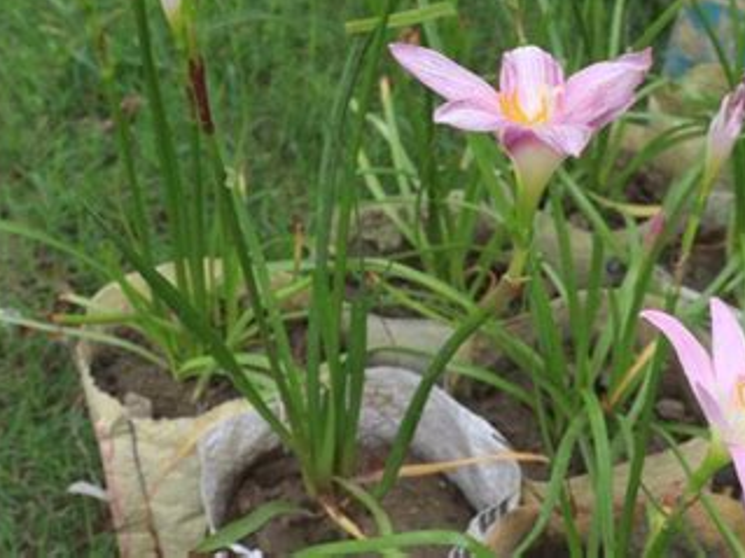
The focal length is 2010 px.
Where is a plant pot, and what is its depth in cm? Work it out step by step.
Position in the image: (374, 430)
Edges: (199, 451), (505, 442)
Size in pixels = sqrt((505 - 199)^2 + (451 - 442)^2) = 306 px
Real size: about 12.1 cm
Depth = focal length * real size / size in pixels = 2010 * 12.1 / 306 = 79.5 cm
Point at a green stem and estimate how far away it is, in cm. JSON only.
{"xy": [157, 103], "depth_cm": 77.2}
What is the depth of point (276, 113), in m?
1.136
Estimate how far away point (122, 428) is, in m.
0.816
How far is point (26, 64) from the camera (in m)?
1.164
